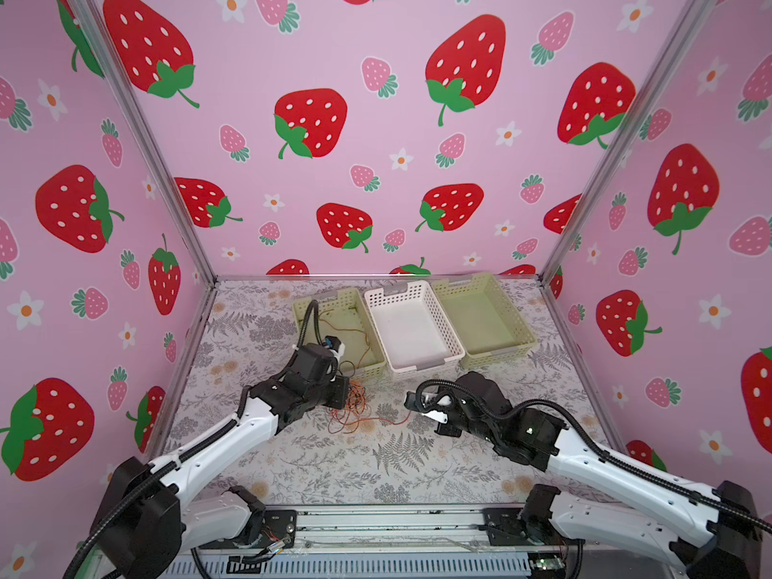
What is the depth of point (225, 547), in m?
0.727
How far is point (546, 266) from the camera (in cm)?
123.0
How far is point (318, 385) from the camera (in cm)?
69.7
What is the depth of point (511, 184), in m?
1.016
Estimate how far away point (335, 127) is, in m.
0.890
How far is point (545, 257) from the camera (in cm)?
121.2
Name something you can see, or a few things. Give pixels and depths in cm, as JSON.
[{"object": "white perforated basket", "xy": [409, 325], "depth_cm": 109.0}]
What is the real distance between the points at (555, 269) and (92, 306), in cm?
133.3
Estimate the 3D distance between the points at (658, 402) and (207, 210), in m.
1.278
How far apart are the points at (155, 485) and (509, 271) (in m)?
1.191
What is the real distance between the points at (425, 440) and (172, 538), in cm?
59.9
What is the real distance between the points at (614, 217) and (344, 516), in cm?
102.2
